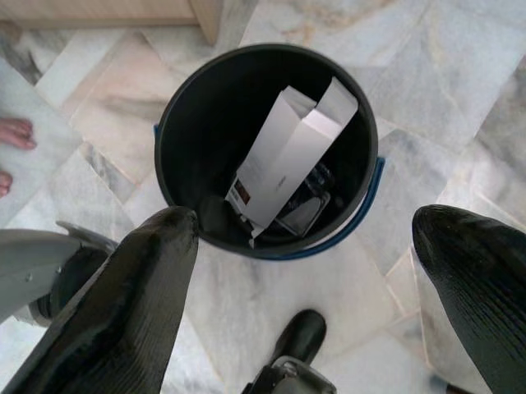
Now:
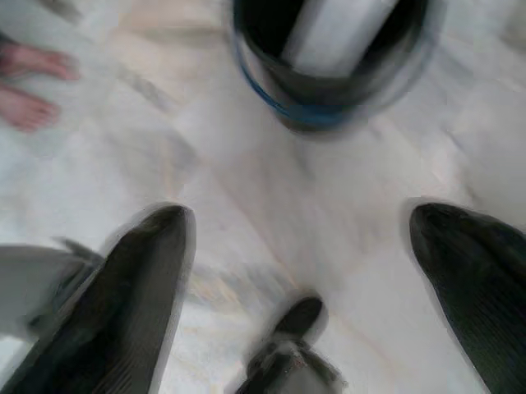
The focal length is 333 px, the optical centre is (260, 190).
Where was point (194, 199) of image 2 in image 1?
hidden
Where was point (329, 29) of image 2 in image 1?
[273, 147]
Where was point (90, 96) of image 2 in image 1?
[43, 165]
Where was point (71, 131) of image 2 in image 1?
[20, 202]
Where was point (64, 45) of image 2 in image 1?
[20, 107]
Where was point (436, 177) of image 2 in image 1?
[391, 292]
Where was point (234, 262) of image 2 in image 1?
[171, 369]
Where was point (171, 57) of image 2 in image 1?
[128, 130]
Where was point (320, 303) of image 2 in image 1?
out of view
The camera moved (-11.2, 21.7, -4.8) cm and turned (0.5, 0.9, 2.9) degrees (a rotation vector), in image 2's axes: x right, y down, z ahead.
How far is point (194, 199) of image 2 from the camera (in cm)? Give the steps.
In image 1: hidden, so can't triangulate
Depth by eye: about 73.3 cm
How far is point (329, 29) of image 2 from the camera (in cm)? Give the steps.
In image 1: (273, 147)
Lens distortion: small
With the camera's turn undone = (273, 147) rotated by (-0.5, -0.9, -2.9) degrees = (266, 149)
Shift in y = 149 - 29 = 120 px
Pixels from centre = 149 - 190 = -41 px
Depth = (focal length * move down - pixels from centre * move ahead) / shift = (333 * 21.7 - (-41) * (-4.8)) / 120 = (7226.1 - 196.8) / 120 = 7029.3 / 120 = 58.6 cm
